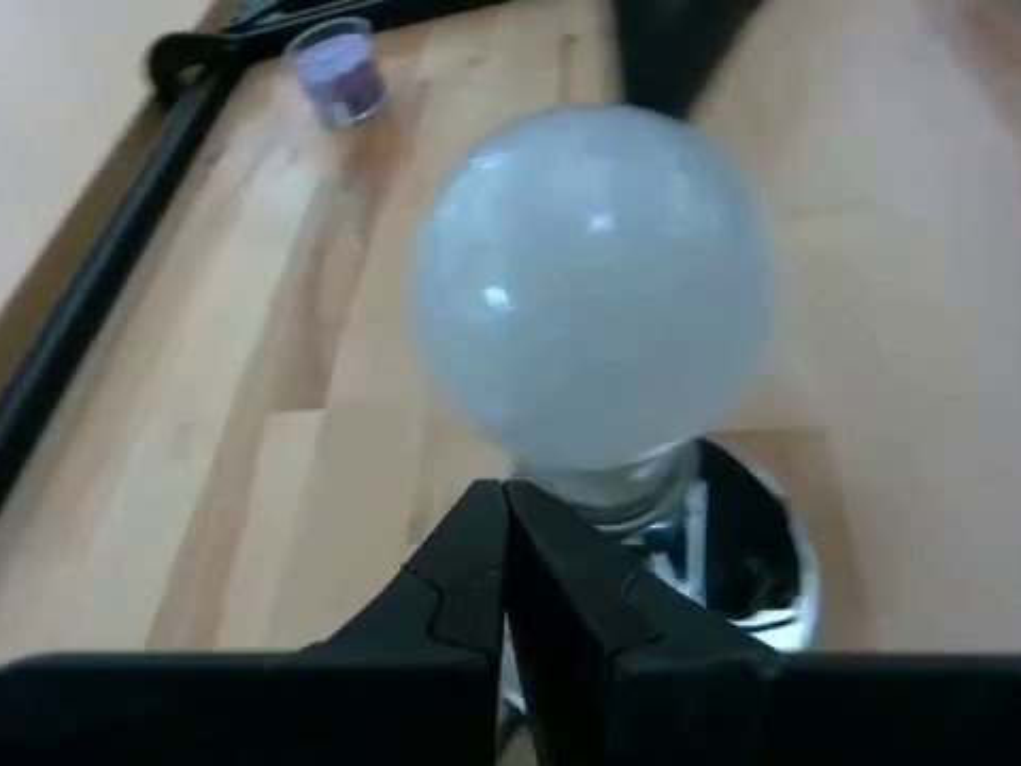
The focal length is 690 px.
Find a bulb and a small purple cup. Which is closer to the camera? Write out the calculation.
Bulb: at (592, 269), depth ≈ 10.9 cm
Small purple cup: at (332, 54), depth ≈ 40.6 cm
Depths: 10.9 < 40.6
Closer to the camera: bulb
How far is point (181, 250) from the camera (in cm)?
38.8
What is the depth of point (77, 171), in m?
0.48
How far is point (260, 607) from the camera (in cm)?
23.8
